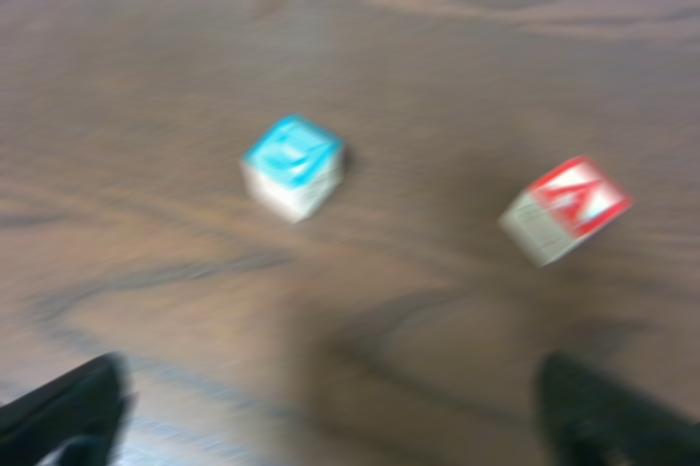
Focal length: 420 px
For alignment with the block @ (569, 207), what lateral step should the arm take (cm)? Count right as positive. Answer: 10.0
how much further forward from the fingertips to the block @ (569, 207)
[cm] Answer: 8.9
